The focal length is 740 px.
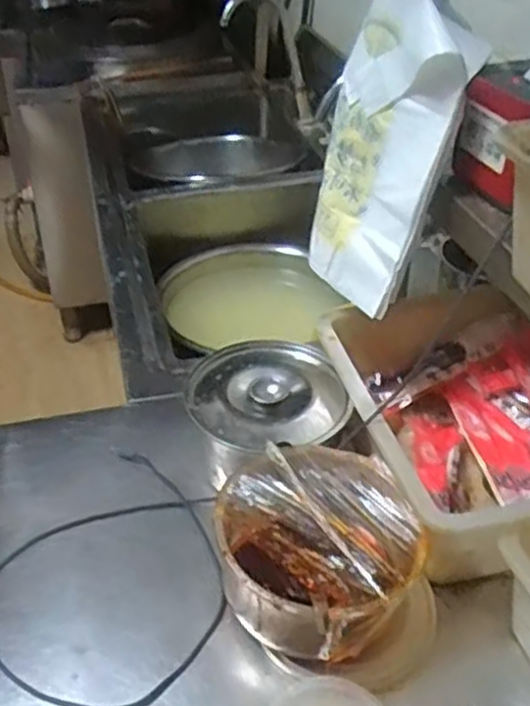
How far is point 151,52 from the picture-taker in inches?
78.70

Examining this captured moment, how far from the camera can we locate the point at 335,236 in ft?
2.63

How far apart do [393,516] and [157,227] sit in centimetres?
100.3

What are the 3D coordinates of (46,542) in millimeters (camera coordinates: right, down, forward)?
(-223, 194, 747)

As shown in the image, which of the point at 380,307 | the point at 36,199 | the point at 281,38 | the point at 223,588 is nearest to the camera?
the point at 223,588

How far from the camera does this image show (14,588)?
2.300 ft

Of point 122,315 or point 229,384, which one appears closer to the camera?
point 229,384

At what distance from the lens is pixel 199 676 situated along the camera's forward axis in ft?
2.13

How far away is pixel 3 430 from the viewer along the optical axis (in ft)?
2.88

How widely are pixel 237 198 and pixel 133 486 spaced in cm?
83.8

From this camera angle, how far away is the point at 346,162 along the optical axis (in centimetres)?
78.3

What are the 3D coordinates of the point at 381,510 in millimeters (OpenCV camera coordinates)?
(104, 142, 675)

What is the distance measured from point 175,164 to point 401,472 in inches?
52.41

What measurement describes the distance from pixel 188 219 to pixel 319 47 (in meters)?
0.68

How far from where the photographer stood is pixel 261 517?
65.6 cm

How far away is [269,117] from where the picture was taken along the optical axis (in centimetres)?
215.7

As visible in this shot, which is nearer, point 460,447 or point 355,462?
point 355,462

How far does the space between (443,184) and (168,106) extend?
146.4 centimetres

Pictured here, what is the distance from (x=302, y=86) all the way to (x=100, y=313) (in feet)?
3.74

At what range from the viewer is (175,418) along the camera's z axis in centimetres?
90.1

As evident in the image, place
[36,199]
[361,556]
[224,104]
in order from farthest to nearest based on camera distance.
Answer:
[36,199] → [224,104] → [361,556]

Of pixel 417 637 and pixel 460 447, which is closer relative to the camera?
pixel 417 637

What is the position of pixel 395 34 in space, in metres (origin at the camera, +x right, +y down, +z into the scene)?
(0.123, -0.302, 0.704)
